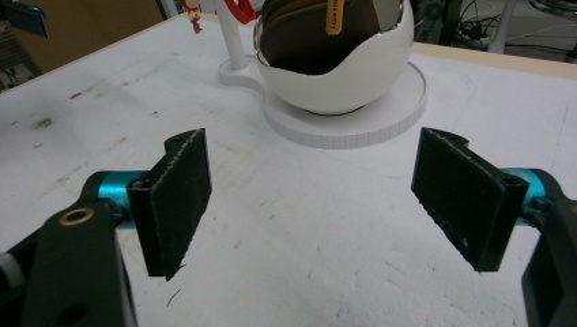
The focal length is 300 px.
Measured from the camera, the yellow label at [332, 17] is 0.176 m away.
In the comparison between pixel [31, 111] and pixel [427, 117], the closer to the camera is pixel [427, 117].
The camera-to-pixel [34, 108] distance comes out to 0.414 m.
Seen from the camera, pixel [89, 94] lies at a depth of 0.418 m.
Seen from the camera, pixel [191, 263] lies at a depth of 0.198 m.
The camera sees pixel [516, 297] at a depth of 0.154 m.
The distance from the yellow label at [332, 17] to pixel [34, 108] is 0.452 m.
